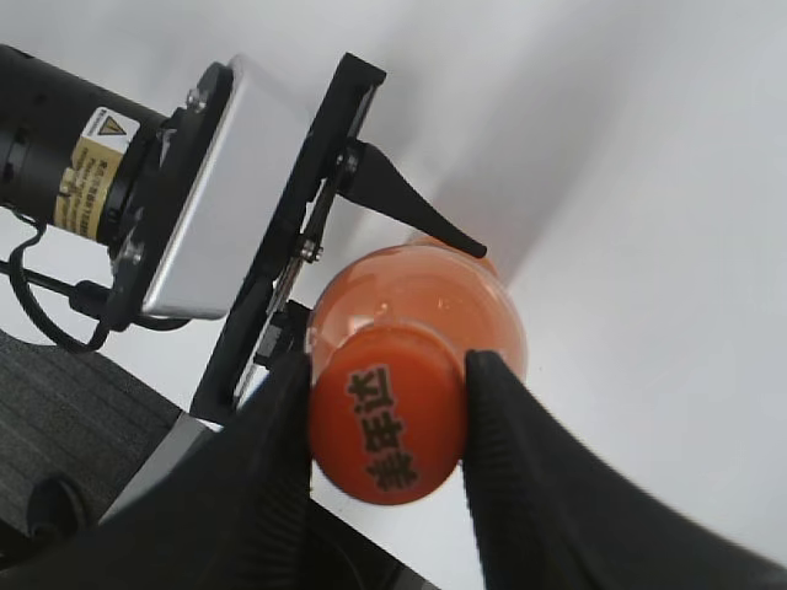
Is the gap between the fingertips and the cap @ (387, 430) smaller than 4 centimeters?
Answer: Yes.
